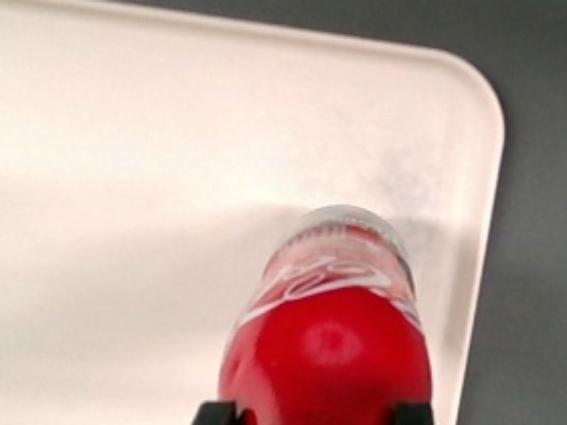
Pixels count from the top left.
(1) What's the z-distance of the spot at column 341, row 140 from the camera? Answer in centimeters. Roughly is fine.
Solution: approximately 33 centimetres
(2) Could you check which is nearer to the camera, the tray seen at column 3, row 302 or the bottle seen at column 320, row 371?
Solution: the bottle
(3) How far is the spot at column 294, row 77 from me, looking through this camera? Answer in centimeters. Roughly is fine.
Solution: approximately 33 centimetres
